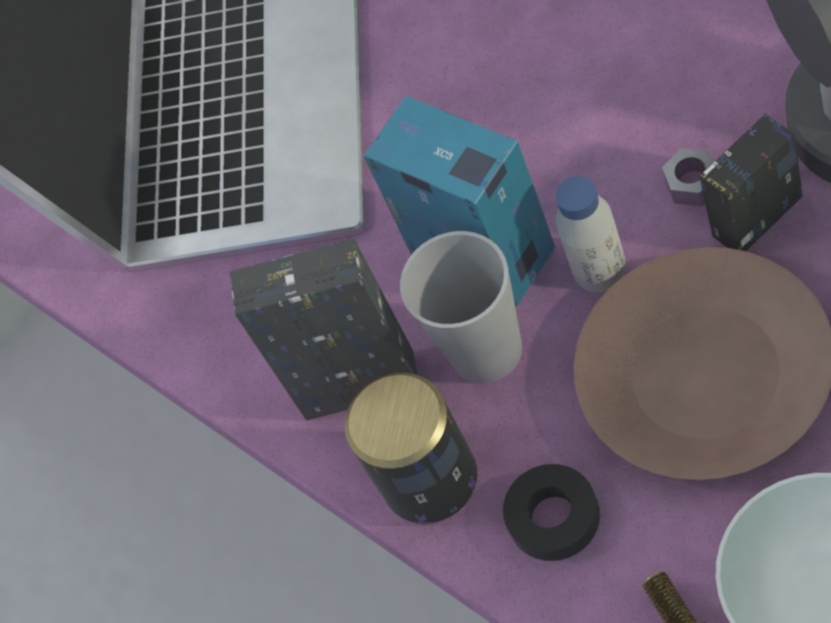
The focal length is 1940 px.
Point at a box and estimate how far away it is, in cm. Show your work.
Position in the image: (321, 325)
Opposite edges: (262, 355), (382, 292)
Size in the image = √((382 - 262)² + (355 - 292)²) = 136 px
True size ≈ 9.8 cm
Depth = focal length × true size / size in the image = 1940 × 9.8 / 136 = 139.8 cm
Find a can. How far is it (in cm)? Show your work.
Position in the image: (411, 448)
Opposite edges: (367, 472), (457, 425)
Size in the image = √((457 - 367)² + (472 - 425)²) = 102 px
True size ≈ 7.2 cm
Depth = focal length × true size / size in the image = 1940 × 7.2 / 102 = 136.9 cm
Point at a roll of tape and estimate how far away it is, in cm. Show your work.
Position in the image: (561, 534)
Opposite edges: (530, 469), (572, 554)
Size in the image = √((572 - 530)² + (554 - 469)²) = 95 px
True size ≈ 7.1 cm
Depth = focal length × true size / size in the image = 1940 × 7.1 / 95 = 145.0 cm
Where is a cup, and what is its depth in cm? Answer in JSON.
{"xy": [459, 294], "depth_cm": 147.1}
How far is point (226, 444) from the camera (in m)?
2.559
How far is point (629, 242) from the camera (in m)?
1.508
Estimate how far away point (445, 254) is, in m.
1.431
